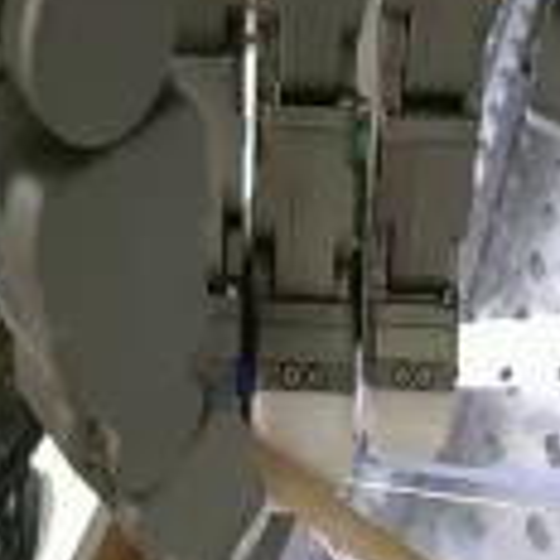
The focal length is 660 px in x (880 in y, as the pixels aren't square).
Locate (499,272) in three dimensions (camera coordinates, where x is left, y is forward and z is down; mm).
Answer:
(-106, 318, -3)

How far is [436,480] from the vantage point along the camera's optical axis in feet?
0.65

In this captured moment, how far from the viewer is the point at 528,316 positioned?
289 millimetres

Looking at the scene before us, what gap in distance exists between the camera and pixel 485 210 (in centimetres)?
35.5

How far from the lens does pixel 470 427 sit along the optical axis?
28.1 cm

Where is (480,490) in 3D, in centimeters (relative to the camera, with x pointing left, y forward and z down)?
(-5.9, 19.4, 4.6)

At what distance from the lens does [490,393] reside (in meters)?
0.28

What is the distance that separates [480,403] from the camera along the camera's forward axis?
0.28 meters

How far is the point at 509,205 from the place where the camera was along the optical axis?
0.34 metres

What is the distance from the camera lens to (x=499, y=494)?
19.2 cm

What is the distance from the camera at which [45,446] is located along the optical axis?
2.148 feet
